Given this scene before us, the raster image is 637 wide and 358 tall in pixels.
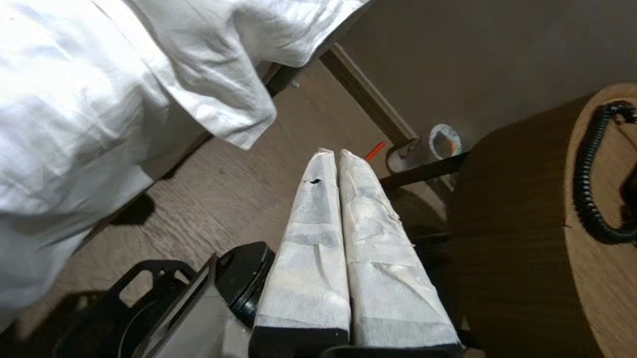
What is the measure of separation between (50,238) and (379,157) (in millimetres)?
844

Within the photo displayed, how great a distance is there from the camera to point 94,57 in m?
0.240

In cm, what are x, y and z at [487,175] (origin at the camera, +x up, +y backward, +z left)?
(0.5, -49.8, -21.4)

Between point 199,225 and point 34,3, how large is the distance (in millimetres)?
612

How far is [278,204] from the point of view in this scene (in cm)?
89.0

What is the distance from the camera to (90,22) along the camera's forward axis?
9.34 inches

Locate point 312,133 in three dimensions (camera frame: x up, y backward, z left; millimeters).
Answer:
(115, -978, 18)

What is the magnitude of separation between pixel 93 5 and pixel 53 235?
225mm

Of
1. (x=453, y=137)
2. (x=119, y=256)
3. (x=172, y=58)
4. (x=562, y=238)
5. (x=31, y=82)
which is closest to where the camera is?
(x=31, y=82)

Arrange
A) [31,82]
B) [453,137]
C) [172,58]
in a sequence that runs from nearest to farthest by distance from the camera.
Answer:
1. [31,82]
2. [172,58]
3. [453,137]

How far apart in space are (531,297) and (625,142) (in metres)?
0.229

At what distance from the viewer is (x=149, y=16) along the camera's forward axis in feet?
0.830

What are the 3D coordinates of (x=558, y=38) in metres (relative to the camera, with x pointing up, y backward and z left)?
(0.236, -0.666, -0.403)

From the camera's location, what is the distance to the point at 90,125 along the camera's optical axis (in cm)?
24.4

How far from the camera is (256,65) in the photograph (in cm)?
36.9

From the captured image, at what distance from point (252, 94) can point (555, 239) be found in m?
0.325

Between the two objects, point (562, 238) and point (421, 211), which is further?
point (421, 211)

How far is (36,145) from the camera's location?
22.3cm

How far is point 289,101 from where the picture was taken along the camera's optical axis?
0.967 meters

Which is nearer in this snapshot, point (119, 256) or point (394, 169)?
point (119, 256)

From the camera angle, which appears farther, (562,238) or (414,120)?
(414,120)

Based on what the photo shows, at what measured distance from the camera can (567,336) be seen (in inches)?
15.48

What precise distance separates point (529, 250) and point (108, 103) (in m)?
0.417
